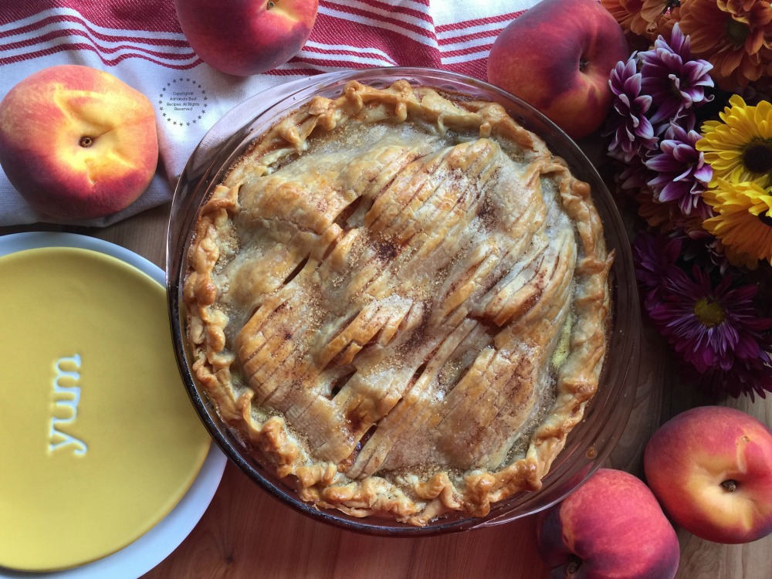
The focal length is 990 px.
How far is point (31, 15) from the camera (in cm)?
53.2
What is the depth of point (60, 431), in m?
0.52
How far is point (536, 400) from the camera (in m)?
0.48
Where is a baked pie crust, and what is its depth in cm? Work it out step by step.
Pixel: (400, 303)
Endpoints: (326, 99), (480, 516)
Apparent size = sqrt((480 - 326)**2 + (516 - 99)**2) = 445 px
Actual size ~ 21.2 cm
Depth = focal length * actual size / apparent size = 990 * 21.2 / 445 = 47.2 cm
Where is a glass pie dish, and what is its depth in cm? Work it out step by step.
Pixel: (618, 330)
Endpoints: (194, 153), (618, 435)
Apparent size = sqrt((618 - 194)**2 + (435 - 153)**2) = 509 px
Actual size ~ 26.0 cm
Depth = focal length * actual size / apparent size = 990 * 26.0 / 509 = 50.6 cm
